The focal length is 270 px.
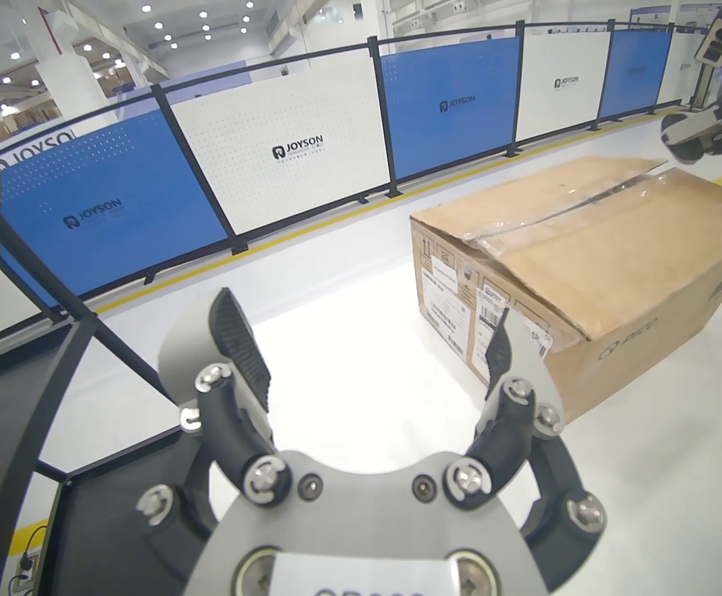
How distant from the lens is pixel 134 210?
185.0 cm

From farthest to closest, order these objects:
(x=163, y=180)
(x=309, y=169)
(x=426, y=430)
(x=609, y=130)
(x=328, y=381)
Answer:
(x=609, y=130) → (x=309, y=169) → (x=163, y=180) → (x=328, y=381) → (x=426, y=430)

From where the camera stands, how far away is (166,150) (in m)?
1.751

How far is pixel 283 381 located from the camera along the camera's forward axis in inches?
15.07

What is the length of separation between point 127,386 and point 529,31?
4.238 metres

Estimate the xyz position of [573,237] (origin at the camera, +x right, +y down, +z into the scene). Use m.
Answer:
(0.176, -0.052, 0.224)

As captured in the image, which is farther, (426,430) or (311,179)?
(311,179)

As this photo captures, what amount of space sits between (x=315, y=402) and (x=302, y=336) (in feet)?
0.407

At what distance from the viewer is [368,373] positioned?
1.203 feet

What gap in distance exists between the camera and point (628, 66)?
2812 mm

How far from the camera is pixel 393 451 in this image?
288mm

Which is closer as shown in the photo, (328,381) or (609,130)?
(328,381)

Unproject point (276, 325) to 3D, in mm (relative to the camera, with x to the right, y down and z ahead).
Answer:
(-159, 48, 474)

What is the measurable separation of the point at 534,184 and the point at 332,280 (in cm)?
145.5

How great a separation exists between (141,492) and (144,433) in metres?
0.734

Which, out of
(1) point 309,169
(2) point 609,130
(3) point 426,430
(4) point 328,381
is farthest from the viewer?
(2) point 609,130

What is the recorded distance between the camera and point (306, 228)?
2.403m

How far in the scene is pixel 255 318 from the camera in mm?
1568

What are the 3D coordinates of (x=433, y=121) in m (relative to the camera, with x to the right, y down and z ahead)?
(0.612, -1.641, 2.445)

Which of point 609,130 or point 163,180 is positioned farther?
point 609,130

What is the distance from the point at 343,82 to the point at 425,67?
738mm

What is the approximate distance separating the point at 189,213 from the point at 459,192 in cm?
223.5

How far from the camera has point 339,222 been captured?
2.384 meters
